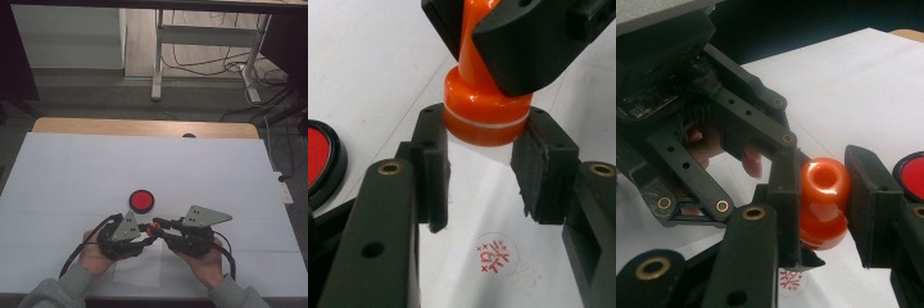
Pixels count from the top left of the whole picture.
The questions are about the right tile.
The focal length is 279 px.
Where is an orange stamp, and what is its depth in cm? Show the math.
Position in the image: (823, 192)
Opposite edges: (823, 249), (826, 159)
Size in pixels = √((826 − 823)² + (249 − 159)²) = 90 px
Real size ≈ 3.2 cm
Depth = focal length × real size ÷ size in pixels = 279 × 3.2 ÷ 90 = 9.9 cm
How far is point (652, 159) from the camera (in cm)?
13.1
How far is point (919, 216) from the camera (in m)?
0.069
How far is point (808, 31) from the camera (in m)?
0.715
